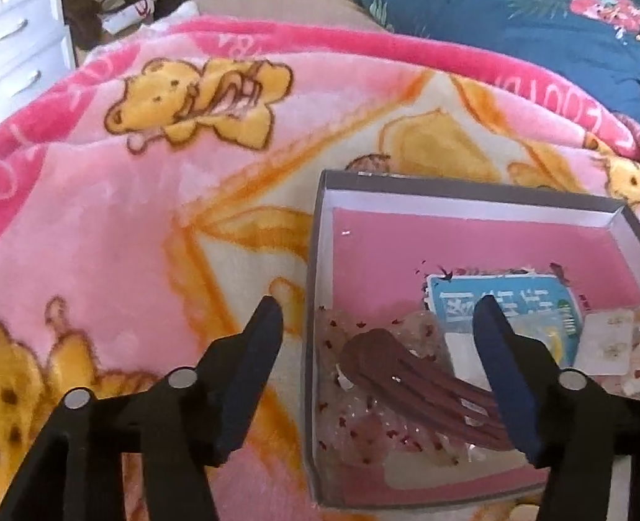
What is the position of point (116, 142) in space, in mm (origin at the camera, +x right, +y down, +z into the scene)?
(-198, -103, 315)

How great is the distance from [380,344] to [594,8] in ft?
1.932

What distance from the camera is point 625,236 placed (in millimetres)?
286

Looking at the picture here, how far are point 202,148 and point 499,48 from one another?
422 mm

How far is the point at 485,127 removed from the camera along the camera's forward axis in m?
0.405

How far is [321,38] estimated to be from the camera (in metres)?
0.487

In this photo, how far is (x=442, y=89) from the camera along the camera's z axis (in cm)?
41.7

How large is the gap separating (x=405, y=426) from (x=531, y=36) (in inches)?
20.64

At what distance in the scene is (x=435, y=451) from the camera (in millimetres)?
188

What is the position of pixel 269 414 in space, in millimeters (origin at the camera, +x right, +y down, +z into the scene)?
(-31, 89, 206)

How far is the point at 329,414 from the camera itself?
0.613ft

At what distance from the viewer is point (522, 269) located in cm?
27.3

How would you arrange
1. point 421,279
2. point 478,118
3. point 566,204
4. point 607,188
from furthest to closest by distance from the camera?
point 478,118 > point 607,188 > point 566,204 > point 421,279

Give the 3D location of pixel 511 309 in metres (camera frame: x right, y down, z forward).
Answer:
(0.134, 0.038, 0.247)

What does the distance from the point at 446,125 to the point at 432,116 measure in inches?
0.91

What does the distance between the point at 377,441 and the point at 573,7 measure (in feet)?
2.018

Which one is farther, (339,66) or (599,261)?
(339,66)

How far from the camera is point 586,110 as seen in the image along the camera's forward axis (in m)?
0.379

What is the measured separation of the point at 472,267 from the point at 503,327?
0.197 metres

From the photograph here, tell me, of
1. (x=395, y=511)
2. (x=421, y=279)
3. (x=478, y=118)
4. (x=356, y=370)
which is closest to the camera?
(x=395, y=511)

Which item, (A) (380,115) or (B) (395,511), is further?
(A) (380,115)

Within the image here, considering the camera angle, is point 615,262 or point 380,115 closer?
point 615,262

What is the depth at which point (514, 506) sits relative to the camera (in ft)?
0.548
